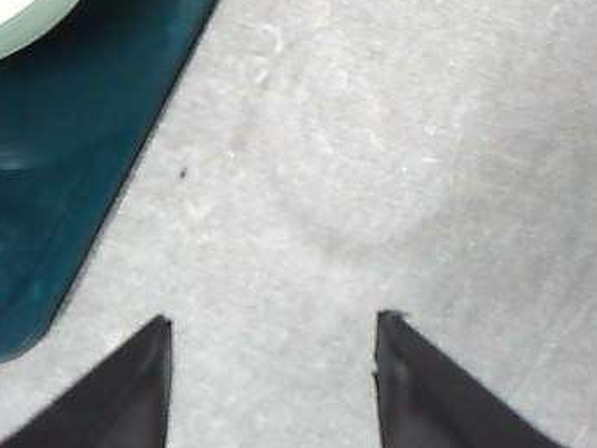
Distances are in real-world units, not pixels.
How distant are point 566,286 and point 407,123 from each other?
7.3 cm

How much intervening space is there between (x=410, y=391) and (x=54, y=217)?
186 millimetres

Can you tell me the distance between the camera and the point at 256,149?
0.875 feet

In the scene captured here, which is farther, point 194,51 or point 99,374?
point 194,51

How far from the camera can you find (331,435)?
252 mm

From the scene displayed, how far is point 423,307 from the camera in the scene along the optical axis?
25.7 cm

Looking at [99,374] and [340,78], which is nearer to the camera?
[99,374]

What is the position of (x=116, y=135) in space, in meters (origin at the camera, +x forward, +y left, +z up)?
(0.262, 0.062, 0.030)

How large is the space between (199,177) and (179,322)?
49 mm

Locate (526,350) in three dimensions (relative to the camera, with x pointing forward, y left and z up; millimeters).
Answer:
(255, -72, -39)

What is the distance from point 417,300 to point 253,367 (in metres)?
0.057

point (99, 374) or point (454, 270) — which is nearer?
point (99, 374)

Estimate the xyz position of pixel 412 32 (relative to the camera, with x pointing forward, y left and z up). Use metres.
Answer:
(0.273, -0.040, 0.068)

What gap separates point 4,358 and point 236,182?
0.306 ft

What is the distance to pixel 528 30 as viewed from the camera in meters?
0.272

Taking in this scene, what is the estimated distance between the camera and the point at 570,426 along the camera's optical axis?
0.251 meters

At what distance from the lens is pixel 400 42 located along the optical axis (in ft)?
0.893

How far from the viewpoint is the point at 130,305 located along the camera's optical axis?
25.9 centimetres

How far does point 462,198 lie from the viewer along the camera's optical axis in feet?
0.862

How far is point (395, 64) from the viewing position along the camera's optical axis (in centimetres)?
27.1

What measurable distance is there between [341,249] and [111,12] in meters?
0.117
